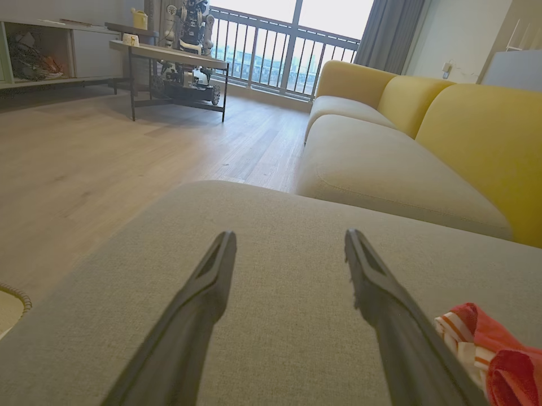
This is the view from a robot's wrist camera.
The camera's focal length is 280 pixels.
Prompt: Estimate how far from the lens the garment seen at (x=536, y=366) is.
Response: 17.4 centimeters

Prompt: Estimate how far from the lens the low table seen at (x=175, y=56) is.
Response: 185.9 centimeters

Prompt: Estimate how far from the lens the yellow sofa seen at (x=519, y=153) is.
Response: 76.4 centimeters

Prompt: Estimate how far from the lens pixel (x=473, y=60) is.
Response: 170.1 centimeters

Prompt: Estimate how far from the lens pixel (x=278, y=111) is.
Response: 330.5 centimeters

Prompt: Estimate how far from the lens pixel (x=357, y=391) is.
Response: 20.0 centimeters

